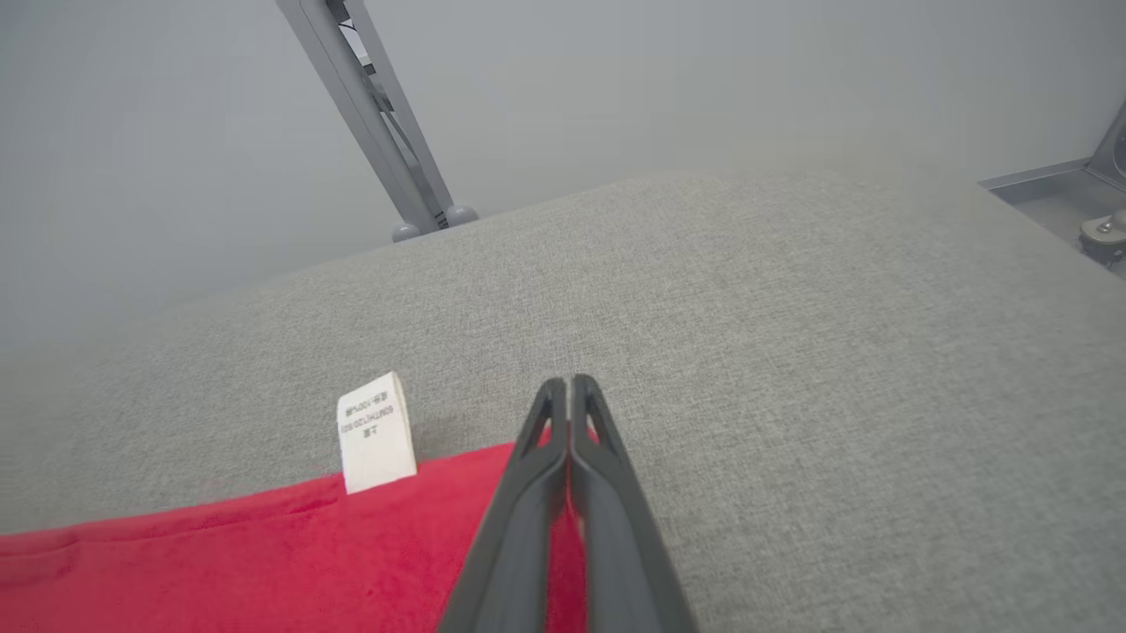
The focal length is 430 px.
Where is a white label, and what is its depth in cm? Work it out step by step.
Position in the image: (376, 433)
Opposite edges: (365, 384), (382, 484)
Span in the image = √((382 - 365)² + (484 - 384)²) = 101 px
Real span ≈ 3.1 cm
Depth = focal length · real span / span in the image = 430 · 3.1 / 101 = 13.2 cm
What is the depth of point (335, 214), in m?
0.55
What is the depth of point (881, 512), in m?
0.11
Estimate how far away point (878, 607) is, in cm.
10.1
